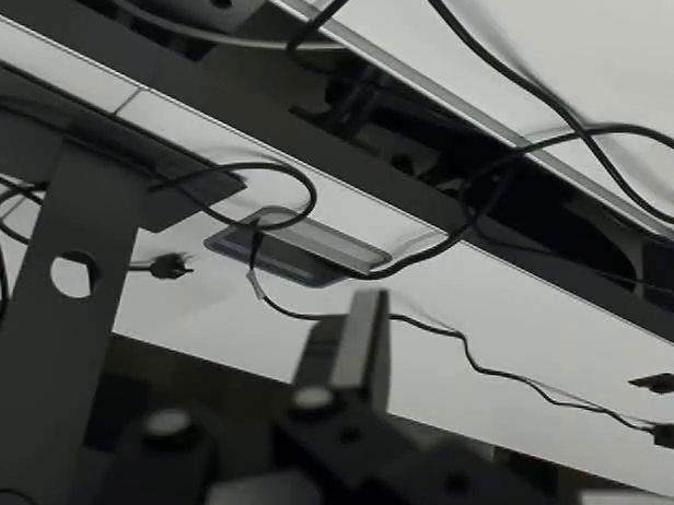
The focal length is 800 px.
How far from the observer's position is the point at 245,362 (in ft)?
4.463

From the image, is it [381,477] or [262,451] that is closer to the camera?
[381,477]

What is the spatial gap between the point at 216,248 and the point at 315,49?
360 millimetres

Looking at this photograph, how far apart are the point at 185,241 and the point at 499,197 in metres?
0.367

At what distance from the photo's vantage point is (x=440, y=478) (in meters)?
0.092

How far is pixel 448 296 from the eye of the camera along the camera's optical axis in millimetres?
943

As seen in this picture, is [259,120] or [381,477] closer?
[381,477]

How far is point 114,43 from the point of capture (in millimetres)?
650

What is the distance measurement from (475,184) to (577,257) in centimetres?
17.6

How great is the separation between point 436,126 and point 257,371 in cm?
80.6

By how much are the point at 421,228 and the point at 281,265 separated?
20.7cm

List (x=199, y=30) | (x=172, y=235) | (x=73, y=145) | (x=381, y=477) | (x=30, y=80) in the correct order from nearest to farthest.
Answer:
(x=381, y=477), (x=199, y=30), (x=30, y=80), (x=73, y=145), (x=172, y=235)

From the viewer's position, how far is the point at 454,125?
66.8cm

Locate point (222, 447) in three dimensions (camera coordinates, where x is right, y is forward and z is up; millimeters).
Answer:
(-15, 110, -26)

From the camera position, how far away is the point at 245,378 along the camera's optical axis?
1.526 metres

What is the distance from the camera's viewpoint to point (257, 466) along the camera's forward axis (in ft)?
0.374

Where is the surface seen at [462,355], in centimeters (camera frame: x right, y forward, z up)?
(18.0, 113.8, -14.8)

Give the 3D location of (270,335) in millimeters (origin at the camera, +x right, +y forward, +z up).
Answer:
(-93, 1204, -120)

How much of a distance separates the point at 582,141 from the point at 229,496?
0.565 m

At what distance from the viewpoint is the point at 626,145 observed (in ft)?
2.021

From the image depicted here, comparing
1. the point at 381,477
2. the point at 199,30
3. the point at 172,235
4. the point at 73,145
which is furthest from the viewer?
the point at 172,235

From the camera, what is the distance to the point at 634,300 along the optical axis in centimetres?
93.2
